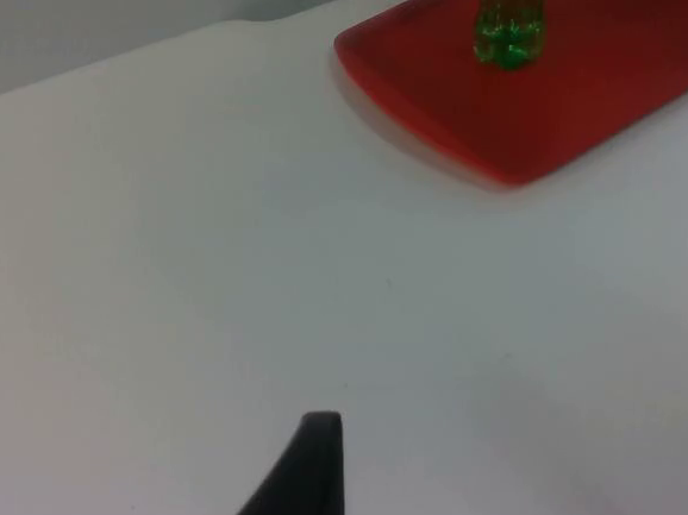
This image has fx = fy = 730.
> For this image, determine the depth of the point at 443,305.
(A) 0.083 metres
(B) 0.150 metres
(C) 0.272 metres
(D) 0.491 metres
D
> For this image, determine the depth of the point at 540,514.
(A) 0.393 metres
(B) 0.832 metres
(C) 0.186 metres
A
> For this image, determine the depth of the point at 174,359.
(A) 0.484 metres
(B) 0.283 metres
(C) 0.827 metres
A
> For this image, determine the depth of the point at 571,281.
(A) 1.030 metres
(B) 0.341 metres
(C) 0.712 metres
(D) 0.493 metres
D
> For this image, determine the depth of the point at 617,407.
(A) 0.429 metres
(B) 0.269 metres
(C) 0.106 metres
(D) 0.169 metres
A
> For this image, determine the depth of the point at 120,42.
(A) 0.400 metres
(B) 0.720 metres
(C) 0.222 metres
B
